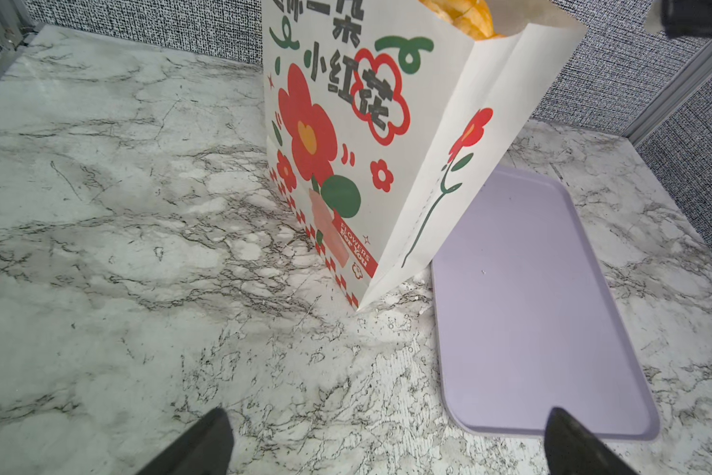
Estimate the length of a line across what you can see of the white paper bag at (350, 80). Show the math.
Physical size: about 22.7 cm
Opposite edges: (262, 20), (488, 175)
Size in the image = sqrt((488 - 262)^2 + (175 - 20)^2) = 274 px
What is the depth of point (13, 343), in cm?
25.3
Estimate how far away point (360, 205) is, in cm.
25.8
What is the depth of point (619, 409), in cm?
36.8
